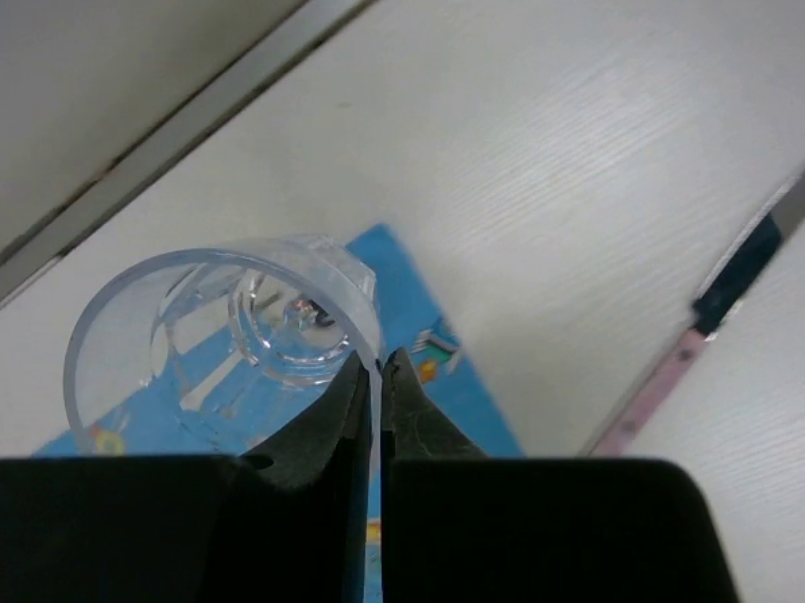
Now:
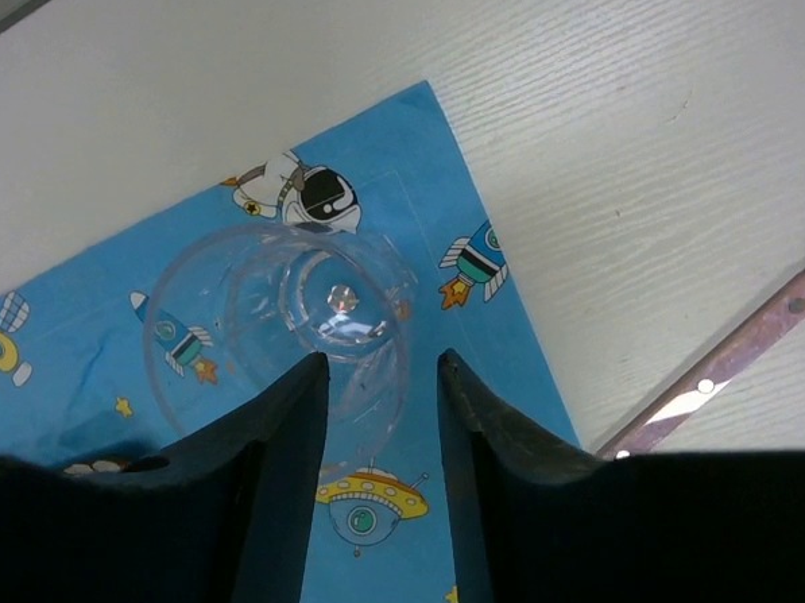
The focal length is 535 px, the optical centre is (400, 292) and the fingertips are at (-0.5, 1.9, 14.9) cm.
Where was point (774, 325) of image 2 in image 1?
[671, 372]
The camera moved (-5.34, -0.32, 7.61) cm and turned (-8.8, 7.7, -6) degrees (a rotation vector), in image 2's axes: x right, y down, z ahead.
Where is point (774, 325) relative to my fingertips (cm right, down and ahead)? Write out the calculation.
Match in image 1: (671, 372)
Lens distortion: small
Corrected for the turn = (671, 372) rotated by (8.8, -7.7, 6) degrees = (578, 310)
Parallax in x = 578 - 774 = -196 px
Pixels from centre = 578 - 400 = 178 px
Depth = (focal length · move right - pixels from centre · move ahead) / parallax = (535 · (-5.34) - 178 · 7.61) / (-196) = (-2856.9 - 1354.58) / (-196) = -4211.48 / (-196) = 21.5 cm
Right of the camera ≈ 15.3 cm
Down from the camera ≈ 1.3 cm
From the fingertips = (right, down, depth) - fingertips = (15.3, 1.3, 21.5) - (-0.5, 1.9, 14.9) = (15.8, -0.6, 6.6) cm
If I closed now, would that point be between the fingertips? no
